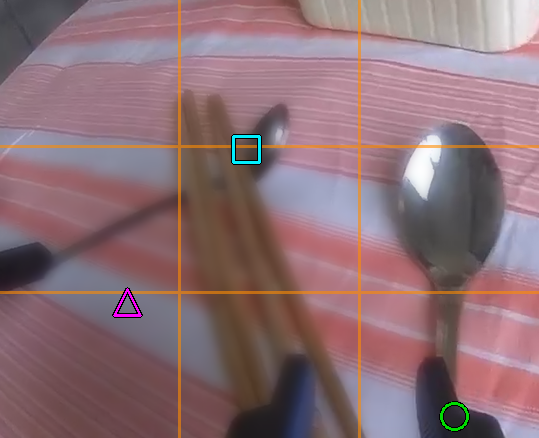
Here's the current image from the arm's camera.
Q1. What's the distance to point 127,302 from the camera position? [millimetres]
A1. 220

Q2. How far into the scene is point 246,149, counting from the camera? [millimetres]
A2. 242

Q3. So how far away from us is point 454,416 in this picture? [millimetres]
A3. 85

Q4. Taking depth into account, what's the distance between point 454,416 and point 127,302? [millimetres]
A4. 167

